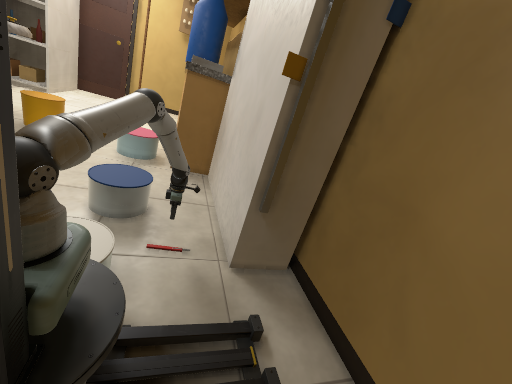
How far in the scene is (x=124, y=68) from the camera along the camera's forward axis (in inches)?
177.76

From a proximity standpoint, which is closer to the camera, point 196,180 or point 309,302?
point 309,302

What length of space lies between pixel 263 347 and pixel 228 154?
1143 millimetres

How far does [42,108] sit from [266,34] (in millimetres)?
2072

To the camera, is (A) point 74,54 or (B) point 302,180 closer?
(B) point 302,180

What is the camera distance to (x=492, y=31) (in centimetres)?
62.7

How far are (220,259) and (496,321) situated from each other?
1015 mm

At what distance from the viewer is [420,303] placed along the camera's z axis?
682 millimetres

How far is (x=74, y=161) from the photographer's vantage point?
47.2cm

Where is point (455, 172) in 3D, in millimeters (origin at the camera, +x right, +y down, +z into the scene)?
(555, -54, 654)

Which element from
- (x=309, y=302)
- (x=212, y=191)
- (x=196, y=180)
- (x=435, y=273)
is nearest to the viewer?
(x=435, y=273)

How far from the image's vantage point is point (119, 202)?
4.105 feet

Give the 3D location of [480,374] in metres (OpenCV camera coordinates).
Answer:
(0.517, 0.420, 0.540)

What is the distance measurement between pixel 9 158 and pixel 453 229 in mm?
915

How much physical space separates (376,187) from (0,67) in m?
0.975

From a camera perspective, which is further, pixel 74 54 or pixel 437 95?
pixel 74 54

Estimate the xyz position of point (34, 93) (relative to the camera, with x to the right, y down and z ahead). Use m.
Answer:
(-1.967, -0.875, 2.087)

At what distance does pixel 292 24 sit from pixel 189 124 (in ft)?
4.430

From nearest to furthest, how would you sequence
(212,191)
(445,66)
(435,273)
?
(435,273) < (445,66) < (212,191)

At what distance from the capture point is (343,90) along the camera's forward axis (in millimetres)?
953

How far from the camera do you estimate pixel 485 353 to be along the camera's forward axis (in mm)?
538

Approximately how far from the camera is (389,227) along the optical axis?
81.3 centimetres

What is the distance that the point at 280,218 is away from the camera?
3.762 feet
